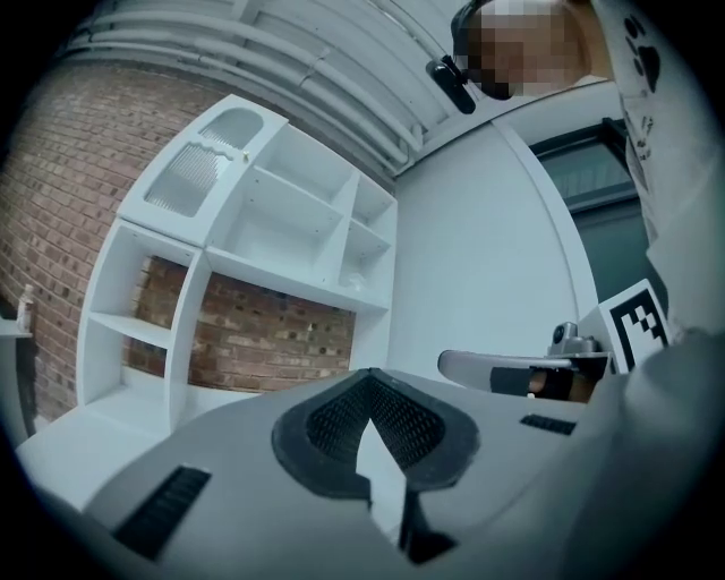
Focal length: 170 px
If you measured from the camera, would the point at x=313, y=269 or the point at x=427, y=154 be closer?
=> the point at x=313, y=269
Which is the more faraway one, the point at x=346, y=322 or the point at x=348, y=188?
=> the point at x=346, y=322
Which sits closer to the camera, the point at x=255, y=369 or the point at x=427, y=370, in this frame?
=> the point at x=255, y=369
